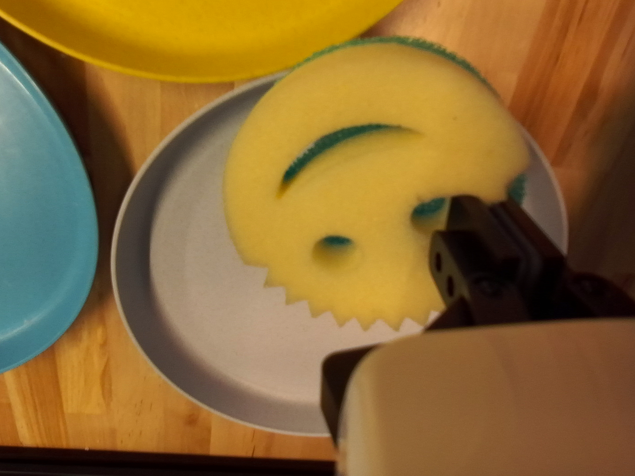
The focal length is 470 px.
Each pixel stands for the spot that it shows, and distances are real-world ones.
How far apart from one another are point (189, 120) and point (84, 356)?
190 mm

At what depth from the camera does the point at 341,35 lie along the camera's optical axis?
196 millimetres

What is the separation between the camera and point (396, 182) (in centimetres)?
14.5

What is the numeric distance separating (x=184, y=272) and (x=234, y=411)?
10.4 centimetres

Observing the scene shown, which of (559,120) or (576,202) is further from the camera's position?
(576,202)

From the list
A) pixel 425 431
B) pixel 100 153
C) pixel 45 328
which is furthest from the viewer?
pixel 45 328

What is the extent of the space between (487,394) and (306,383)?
27.2cm

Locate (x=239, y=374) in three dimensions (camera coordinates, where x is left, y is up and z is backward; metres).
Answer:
(0.053, -0.093, -0.317)

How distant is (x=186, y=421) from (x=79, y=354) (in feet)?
0.308

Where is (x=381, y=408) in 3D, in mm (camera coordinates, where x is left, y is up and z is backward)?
(-9, -25, -69)

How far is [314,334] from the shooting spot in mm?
307

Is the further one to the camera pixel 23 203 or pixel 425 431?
pixel 23 203

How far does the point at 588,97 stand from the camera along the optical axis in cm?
25.0

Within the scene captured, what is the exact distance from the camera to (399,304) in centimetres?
17.1

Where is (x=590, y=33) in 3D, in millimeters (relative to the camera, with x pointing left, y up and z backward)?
(-131, 99, -233)

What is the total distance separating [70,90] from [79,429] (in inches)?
9.88

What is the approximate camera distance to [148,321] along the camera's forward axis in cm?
27.7

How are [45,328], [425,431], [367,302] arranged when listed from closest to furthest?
[425,431] < [367,302] < [45,328]

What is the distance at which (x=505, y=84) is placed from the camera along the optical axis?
0.242m

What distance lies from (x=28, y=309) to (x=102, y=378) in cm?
7.2

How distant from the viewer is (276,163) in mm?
142

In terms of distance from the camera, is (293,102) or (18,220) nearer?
(293,102)

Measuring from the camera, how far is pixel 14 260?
0.852ft
